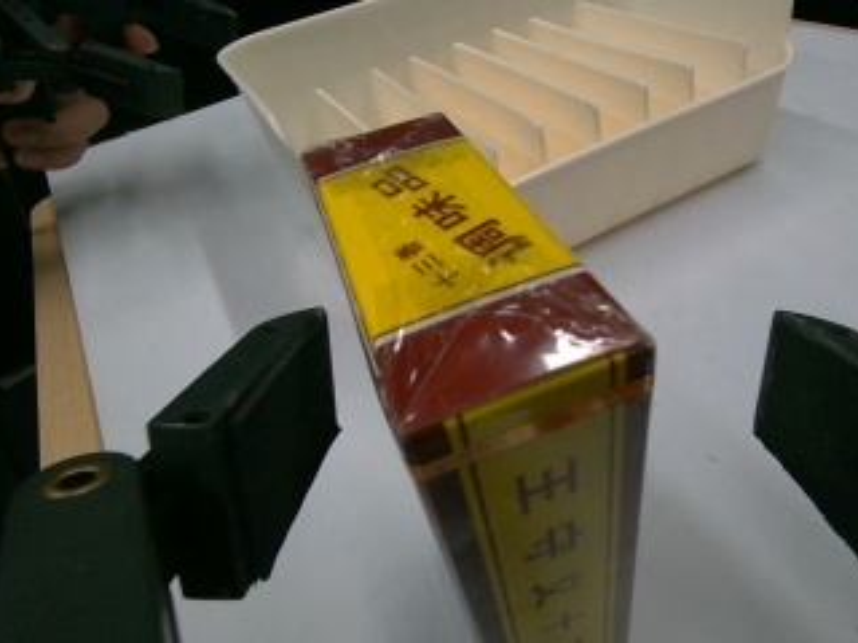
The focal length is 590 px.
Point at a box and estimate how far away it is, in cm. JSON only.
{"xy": [492, 306], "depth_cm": 5.5}
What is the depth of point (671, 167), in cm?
25.2
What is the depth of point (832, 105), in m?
0.326
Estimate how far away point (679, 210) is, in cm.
27.2
